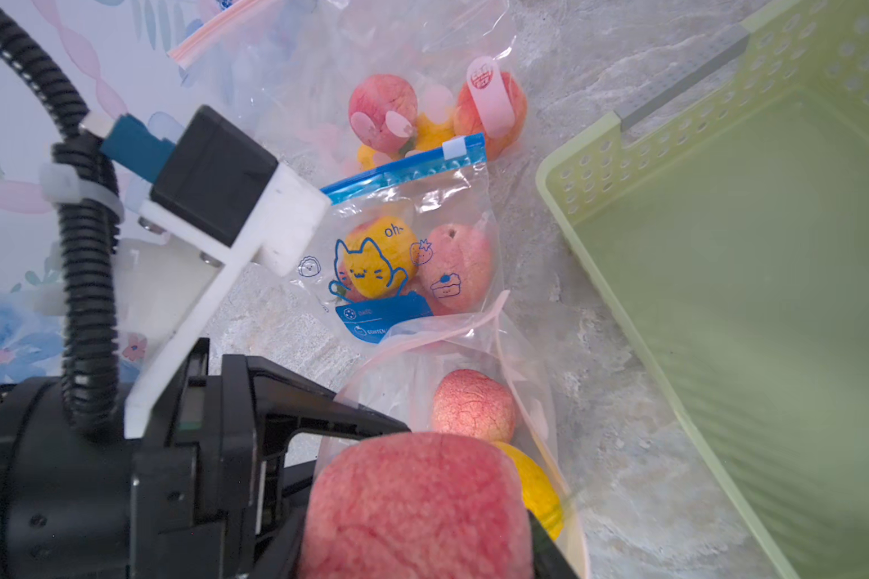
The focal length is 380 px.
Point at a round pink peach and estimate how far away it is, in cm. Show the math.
Pixel: (471, 403)
Endpoints: (434, 397), (515, 411)
Size in pixels = √((515 - 434)² + (411 - 397)²) = 82 px
Actual size ≈ 6.2 cm
Distance from the camera = focal length × actual size / size in pixels = 380 × 6.2 / 82 = 28.7 cm
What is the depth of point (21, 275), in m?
0.49
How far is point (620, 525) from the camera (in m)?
0.27
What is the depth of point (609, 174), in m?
0.30
